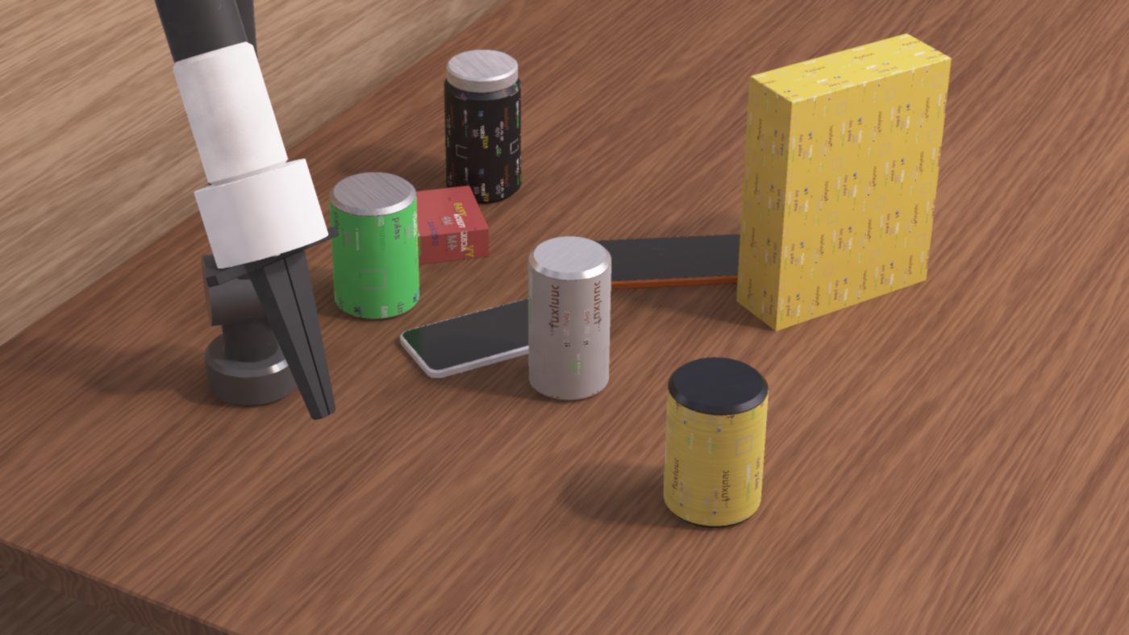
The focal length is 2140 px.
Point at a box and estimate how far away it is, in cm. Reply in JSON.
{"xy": [840, 179], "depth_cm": 179.8}
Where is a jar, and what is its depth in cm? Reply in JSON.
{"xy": [483, 124], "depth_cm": 198.1}
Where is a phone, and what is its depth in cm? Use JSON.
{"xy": [470, 340], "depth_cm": 181.1}
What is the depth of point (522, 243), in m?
1.968
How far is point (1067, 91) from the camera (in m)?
2.250
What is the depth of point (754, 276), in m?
1.847
